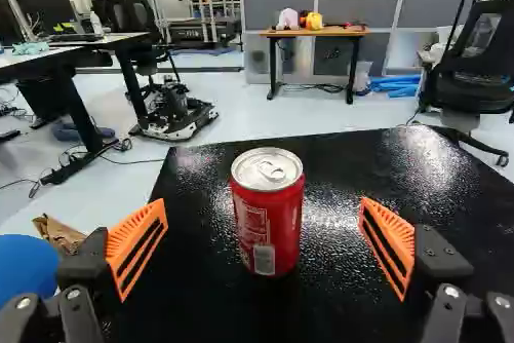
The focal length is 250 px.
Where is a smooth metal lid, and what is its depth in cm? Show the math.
Pixel: (265, 168)
Edges: (231, 169), (302, 169)
Span in the image = 302 − 231 = 71 px
Physical span ≈ 5.4 cm
Depth = focal length × physical span / span in the image = 250 × 5.4 / 71 = 19.0 cm
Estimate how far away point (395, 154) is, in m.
0.376
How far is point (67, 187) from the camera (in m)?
1.628
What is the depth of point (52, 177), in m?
1.622
